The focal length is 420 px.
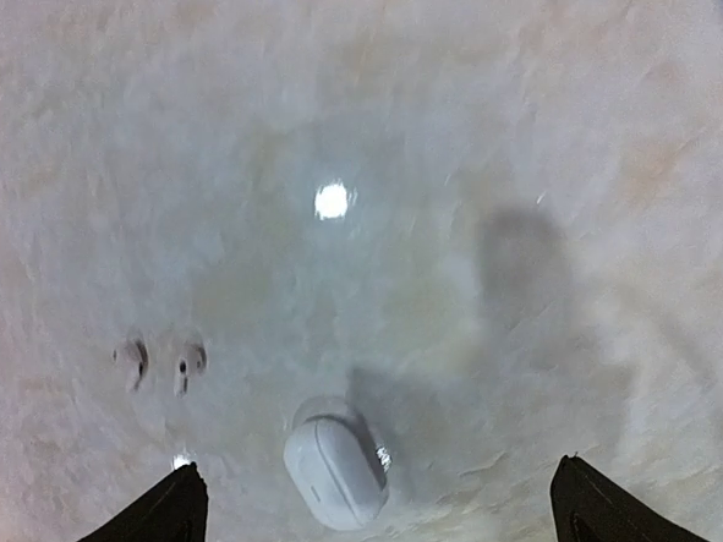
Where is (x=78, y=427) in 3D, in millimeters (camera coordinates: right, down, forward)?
(-200, 109, 234)

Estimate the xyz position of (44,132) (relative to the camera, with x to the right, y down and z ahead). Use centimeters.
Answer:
(-21.4, -9.3, 21.5)

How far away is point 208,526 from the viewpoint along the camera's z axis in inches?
8.95

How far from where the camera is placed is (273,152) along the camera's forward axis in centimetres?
19.6

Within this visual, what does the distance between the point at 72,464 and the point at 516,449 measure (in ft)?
1.01

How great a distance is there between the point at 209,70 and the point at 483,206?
0.520 feet

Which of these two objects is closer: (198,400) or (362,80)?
(362,80)

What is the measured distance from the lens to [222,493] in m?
0.22

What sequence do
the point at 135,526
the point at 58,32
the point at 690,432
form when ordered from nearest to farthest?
the point at 135,526
the point at 690,432
the point at 58,32

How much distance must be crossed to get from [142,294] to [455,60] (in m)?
0.21

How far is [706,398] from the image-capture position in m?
0.18

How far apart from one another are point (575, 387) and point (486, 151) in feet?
0.41

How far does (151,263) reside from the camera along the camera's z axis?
0.694ft

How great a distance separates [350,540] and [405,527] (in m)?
0.04

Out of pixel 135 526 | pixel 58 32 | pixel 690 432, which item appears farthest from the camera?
pixel 58 32

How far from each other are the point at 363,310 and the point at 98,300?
163mm

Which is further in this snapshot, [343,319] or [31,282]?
[31,282]

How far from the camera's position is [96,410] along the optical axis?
0.752 ft

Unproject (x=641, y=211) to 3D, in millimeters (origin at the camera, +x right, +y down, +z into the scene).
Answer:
(140, -31, 175)

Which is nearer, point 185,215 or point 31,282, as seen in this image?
point 185,215

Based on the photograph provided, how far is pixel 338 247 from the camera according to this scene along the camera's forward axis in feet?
0.65

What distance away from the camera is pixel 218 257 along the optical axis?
20.5 cm

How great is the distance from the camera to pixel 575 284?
0.603ft
